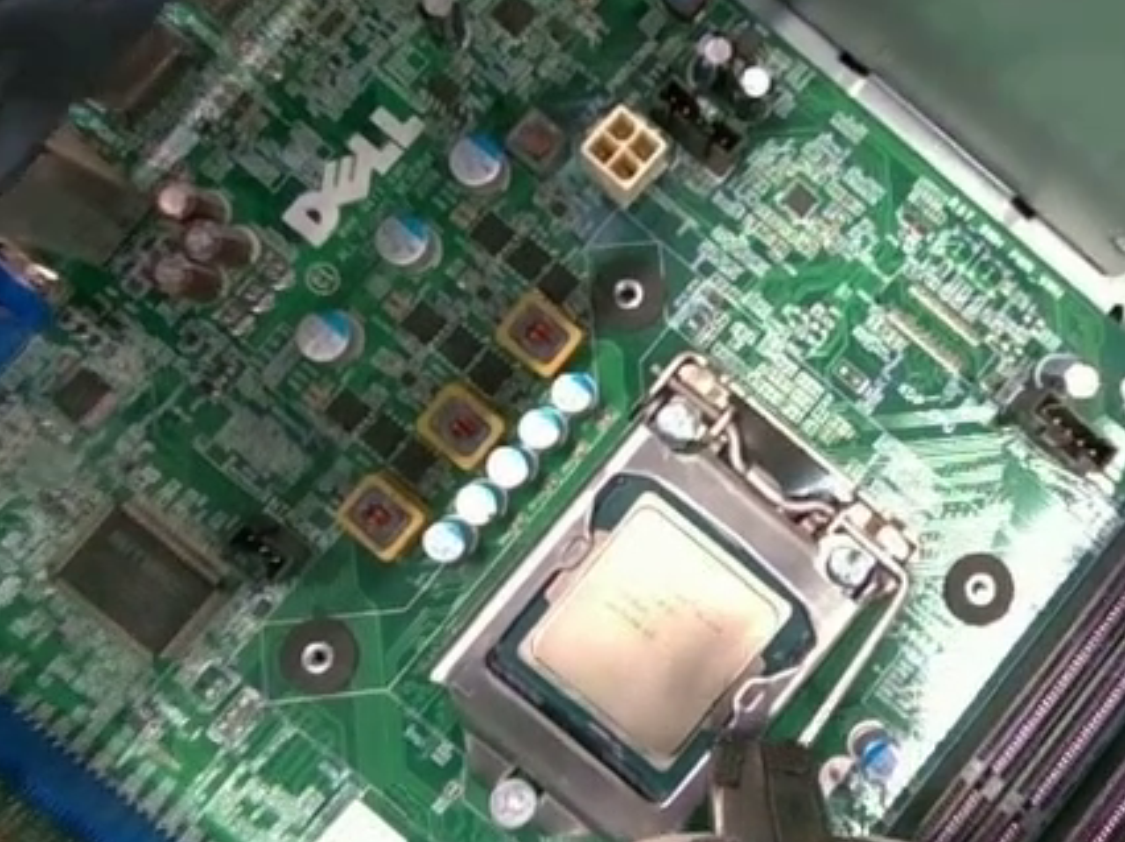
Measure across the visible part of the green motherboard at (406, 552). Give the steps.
Physical size ≈ 16.2 cm
Edges: (162, 830), (830, 71)
Apparent size = √((830 - 162)² + (830 - 71)²) = 1011 px
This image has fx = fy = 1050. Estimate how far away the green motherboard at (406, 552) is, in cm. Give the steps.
Depth = focal length × physical size / apparent size = 1050 × 16.2 / 1011 = 16.8 cm
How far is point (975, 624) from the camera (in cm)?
17.3
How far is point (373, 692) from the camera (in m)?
0.16
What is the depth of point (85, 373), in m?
0.16
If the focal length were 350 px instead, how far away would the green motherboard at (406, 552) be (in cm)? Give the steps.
Depth = focal length × physical size / apparent size = 350 × 16.2 / 1011 = 5.6 cm
